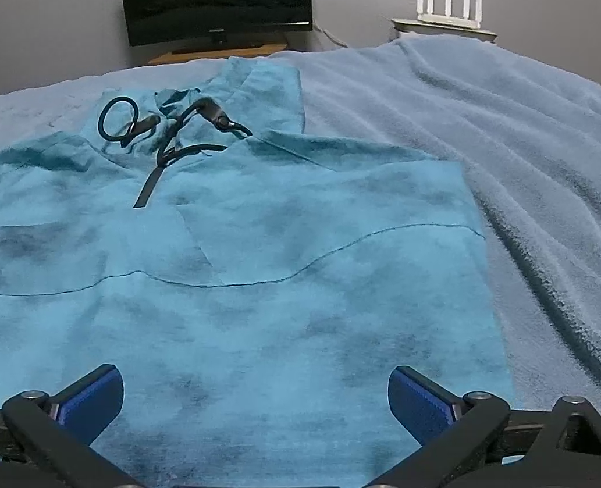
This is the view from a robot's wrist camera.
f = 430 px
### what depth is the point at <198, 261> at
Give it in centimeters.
about 29.9 cm

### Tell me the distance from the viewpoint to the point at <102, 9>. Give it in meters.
about 1.711 m

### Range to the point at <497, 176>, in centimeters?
about 40.1 cm

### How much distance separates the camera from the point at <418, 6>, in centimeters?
about 166.3 cm

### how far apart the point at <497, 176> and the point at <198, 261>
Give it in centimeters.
about 29.2 cm

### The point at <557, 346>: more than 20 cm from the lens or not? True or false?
true

